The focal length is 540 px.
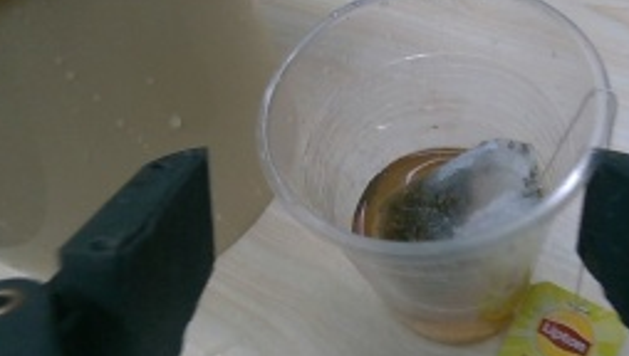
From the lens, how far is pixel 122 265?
0.222ft

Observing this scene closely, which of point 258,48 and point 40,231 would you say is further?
point 258,48

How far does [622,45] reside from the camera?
0.706 ft

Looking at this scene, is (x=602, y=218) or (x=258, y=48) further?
(x=258, y=48)

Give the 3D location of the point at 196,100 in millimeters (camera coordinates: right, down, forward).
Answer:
(-34, -23, 160)

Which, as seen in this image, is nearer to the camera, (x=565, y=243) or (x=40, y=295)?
(x=40, y=295)

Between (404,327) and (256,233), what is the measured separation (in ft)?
0.23

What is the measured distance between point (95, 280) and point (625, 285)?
7.8cm

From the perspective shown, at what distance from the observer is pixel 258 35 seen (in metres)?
0.18

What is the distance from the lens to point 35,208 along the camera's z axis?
15.2 centimetres

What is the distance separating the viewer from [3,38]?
0.11m

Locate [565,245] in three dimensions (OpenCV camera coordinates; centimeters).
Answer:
(8.5, 2.3, 17.9)

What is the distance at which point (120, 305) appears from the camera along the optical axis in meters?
0.07

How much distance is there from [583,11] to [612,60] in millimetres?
32

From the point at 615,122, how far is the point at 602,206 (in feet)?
0.43

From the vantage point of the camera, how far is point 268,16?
28.0 centimetres

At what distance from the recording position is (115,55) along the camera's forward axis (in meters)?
0.13
